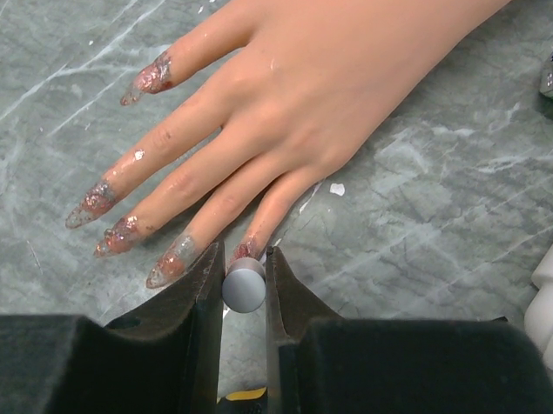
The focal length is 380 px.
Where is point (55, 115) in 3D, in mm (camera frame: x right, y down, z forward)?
(-128, -53, 211)

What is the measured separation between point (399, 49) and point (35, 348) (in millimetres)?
155

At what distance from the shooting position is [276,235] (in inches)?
7.46

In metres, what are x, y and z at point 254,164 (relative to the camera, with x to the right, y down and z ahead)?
(-0.010, -0.019, 0.169)

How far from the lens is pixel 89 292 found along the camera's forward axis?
0.198 m

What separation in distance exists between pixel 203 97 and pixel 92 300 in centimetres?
12.3

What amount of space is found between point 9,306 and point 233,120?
6.51 inches

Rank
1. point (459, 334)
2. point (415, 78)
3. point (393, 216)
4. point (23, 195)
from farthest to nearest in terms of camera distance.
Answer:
1. point (23, 195)
2. point (393, 216)
3. point (415, 78)
4. point (459, 334)

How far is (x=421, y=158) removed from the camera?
0.607ft

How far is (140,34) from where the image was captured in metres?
0.210

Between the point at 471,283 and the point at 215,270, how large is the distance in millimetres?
126

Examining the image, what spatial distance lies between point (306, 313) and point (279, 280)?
2.4 centimetres

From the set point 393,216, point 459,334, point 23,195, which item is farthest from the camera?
point 23,195

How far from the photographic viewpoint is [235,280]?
126 mm

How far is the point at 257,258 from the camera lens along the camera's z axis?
0.182m

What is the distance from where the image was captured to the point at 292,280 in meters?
0.105

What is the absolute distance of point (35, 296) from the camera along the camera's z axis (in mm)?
201

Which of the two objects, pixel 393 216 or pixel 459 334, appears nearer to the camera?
pixel 459 334

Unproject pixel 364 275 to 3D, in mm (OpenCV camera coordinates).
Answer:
(42, 33, 182)

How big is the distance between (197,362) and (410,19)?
5.56 inches

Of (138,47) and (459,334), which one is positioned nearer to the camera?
(459,334)

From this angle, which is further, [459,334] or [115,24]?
[115,24]

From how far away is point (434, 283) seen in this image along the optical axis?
7.02 inches
